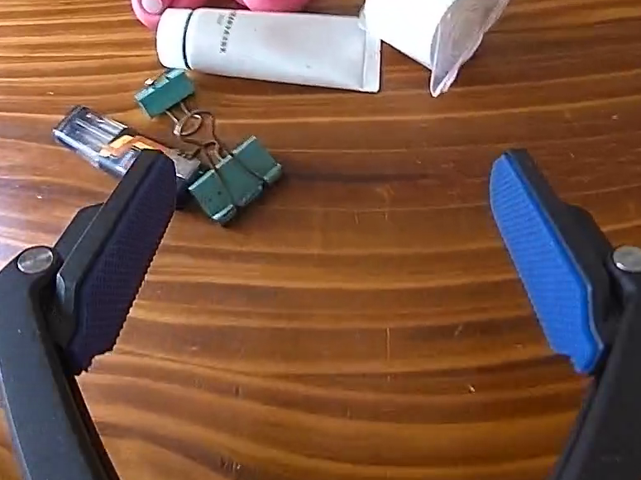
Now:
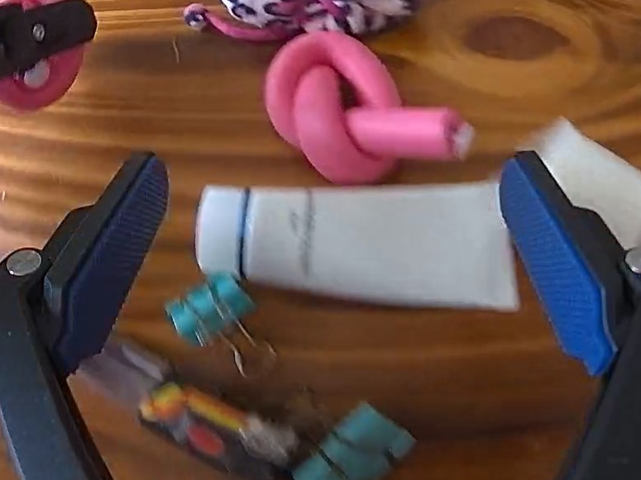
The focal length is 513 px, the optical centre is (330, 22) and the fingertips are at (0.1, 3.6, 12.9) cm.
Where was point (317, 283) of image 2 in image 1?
[235, 68]
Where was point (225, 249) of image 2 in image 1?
[175, 47]
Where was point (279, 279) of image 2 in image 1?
[210, 67]
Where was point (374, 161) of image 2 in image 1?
out of view
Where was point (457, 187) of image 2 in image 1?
[341, 14]
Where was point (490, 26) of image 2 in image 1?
out of view
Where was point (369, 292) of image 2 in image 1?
[270, 74]
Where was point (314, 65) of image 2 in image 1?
out of view
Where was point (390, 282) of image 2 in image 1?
[284, 67]
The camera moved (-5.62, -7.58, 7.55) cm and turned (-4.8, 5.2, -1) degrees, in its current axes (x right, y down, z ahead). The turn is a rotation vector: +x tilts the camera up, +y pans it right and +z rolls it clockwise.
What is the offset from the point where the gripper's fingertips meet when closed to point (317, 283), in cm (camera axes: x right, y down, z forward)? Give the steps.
Match in image 1: (235, 68)
Lens distortion: too large to triangulate
Estimated depth ≈ 13.5 cm
Right of the camera ≈ -0.4 cm
Down from the camera ≈ 7.6 cm
Offset = (right, down, depth) - fingertips = (-0.4, 7.6, 13.5) - (0.1, 3.6, 12.9) = (-0.5, 4.0, 0.6) cm
Would the fingertips close on that exact spot? no
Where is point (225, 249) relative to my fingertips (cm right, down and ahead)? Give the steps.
Match in image 1: (175, 47)
Lens distortion: too large to triangulate
Estimated depth ≈ 13.5 cm
Right of the camera ≈ -3.0 cm
Down from the camera ≈ 6.6 cm
Offset = (right, down, depth) - fingertips = (-3.0, 6.6, 13.5) - (0.1, 3.6, 12.9) = (-3.1, 3.0, 0.6) cm
Would the fingertips close on that exact spot? no
